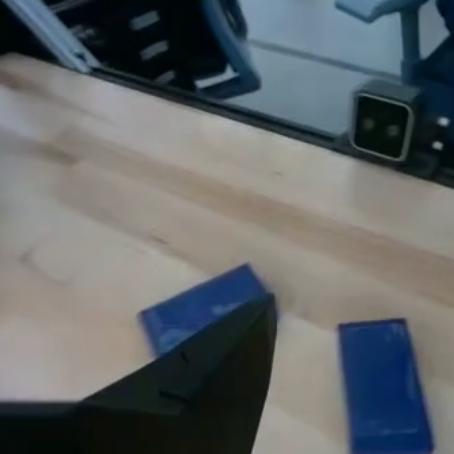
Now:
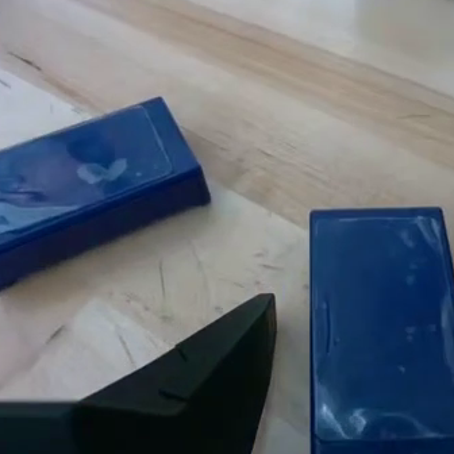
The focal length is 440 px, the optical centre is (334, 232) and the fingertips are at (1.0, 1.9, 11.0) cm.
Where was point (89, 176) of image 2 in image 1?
[218, 311]
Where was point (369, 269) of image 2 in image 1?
[370, 353]
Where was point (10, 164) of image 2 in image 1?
[176, 307]
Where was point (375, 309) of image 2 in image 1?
[374, 373]
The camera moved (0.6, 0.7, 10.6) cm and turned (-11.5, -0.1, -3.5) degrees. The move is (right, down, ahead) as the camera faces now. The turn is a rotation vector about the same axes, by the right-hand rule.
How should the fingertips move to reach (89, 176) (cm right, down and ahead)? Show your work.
Same point in image 1: (218, 311)
Lens distortion: small
With the camera's turn undone = (218, 311) rotated by (11.5, 0.1, 3.5) degrees = (219, 215)
Parallax in x = 219 - 89 = 130 px
Pixels from centre = 219 - 334 = -115 px
Depth = (focal length * move right - pixels from centre * move ahead) / parallax = (440 * 0.6 - (-115) * 10.6) / 130 = (264 - (-1219)) / 130 = 1483 / 130 = 11.4 cm
Right of the camera = (x - centre x) * depth / focal length = (89 - 334) * 11.4 / 440 = -6.3 cm
Down from the camera = (y - centre y) * depth / focal length = (176 - 232) * 11.4 / 440 = -1.5 cm
From the fingertips = (right, down, depth) - fingertips = (-6.3, -1.5, 11.4) - (1.0, 1.9, 11.0) = (-7.3, -3.4, 0.4) cm
Is that point where the fingertips would close? no
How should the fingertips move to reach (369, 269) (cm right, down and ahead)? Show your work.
Same point in image 1: (370, 353)
Lens distortion: small
With the camera's turn undone = (370, 353) rotated by (11.5, 0.1, 3.5) degrees = (365, 264)
Parallax in y = 264 - 269 = -5 px, too small to triangulate
Depth by eye ~ 10.1 cm
Right of the camera = (x - centre x) * depth / focal length = (369 - 334) * 10.1 / 440 = 0.8 cm
Down from the camera = (y - centre y) * depth / focal length = (269 - 232) * 10.1 / 440 = 0.8 cm
From the fingertips = (right, down, depth) - fingertips = (0.8, 0.8, 10.1) - (1.0, 1.9, 11.0) = (-0.2, -1.1, -0.9) cm
Is that point where the fingertips would close? maybe
